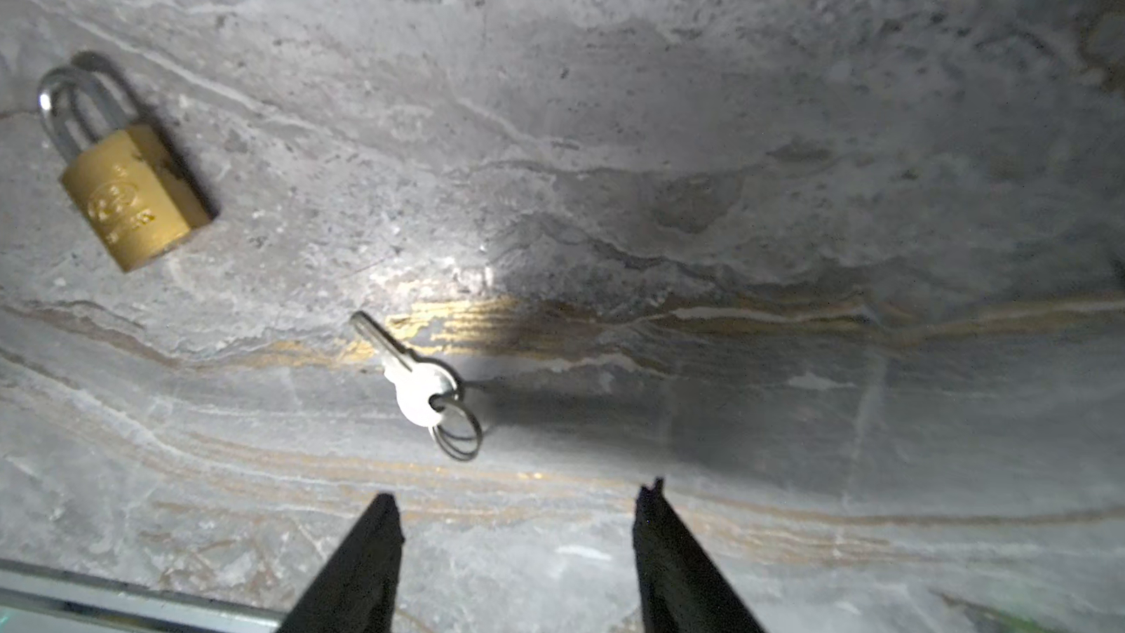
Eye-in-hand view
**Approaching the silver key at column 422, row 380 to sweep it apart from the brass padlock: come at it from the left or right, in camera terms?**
left

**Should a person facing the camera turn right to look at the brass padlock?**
yes

